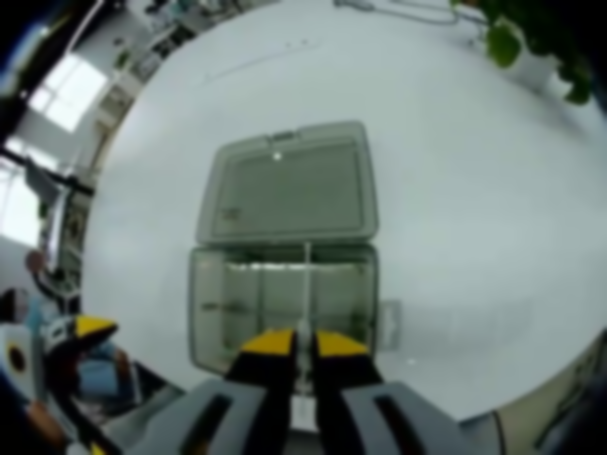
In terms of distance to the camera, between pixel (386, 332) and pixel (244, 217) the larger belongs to pixel (244, 217).
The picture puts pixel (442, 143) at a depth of 7in.
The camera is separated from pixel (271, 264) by 8in.
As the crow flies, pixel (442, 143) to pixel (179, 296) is 14in.
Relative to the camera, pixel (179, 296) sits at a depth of 9in.
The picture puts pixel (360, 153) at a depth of 7in.
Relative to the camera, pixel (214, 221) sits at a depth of 8in.
